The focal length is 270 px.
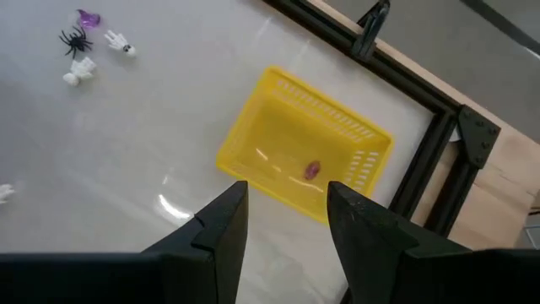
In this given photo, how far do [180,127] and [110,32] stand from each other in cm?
12.5

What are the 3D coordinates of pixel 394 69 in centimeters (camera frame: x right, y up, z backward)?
(15.4, 10.0, -33.4)

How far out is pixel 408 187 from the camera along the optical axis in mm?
333

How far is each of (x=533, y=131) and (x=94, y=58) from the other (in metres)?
1.965

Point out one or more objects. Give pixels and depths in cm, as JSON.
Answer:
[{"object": "yellow tray", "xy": [252, 144], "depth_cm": 31.6}]

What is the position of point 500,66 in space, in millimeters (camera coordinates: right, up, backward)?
(1216, 448, -1424)

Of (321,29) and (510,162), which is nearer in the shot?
(321,29)

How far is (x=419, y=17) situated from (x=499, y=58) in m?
0.493

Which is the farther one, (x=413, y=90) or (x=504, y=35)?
(x=504, y=35)

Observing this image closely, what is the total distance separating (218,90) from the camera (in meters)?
0.316

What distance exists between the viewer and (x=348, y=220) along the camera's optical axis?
0.087 meters

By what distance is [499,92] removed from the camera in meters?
1.418

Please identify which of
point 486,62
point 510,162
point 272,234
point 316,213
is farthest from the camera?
point 486,62

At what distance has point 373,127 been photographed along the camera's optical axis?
282 mm

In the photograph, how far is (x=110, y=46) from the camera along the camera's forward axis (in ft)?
0.957

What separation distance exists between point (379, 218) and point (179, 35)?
1.018ft

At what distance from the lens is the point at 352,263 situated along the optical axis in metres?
0.085

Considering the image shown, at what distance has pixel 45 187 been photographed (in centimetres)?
28.5
